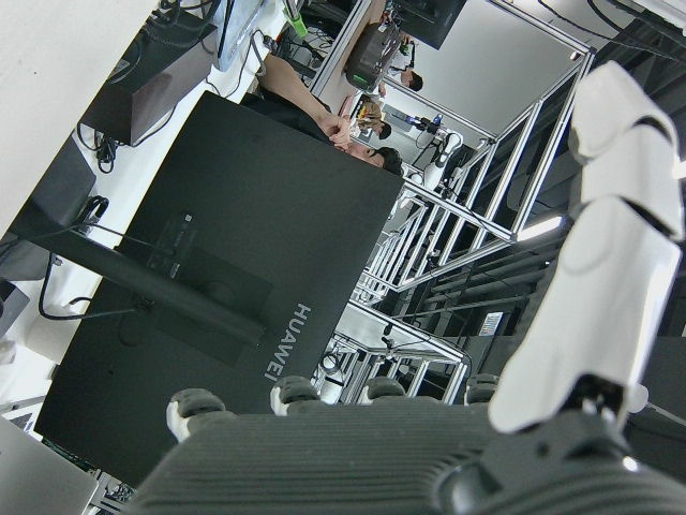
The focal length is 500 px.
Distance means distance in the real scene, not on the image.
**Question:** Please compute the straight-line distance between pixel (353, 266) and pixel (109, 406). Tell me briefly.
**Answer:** Straight line: 37.3 cm.

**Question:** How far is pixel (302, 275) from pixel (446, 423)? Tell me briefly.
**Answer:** The distance is about 56.4 cm.

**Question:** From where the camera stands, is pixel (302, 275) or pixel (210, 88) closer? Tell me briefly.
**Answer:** Looks like pixel (302, 275).

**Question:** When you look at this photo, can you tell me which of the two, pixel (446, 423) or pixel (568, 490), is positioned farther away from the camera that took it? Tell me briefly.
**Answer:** Farther: pixel (446, 423)

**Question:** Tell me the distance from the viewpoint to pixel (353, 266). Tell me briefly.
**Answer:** Around 66.7 cm.

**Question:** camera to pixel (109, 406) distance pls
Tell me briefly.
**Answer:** That's 65.9 cm.

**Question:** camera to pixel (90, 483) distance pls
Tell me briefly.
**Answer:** It's 72.3 cm away.

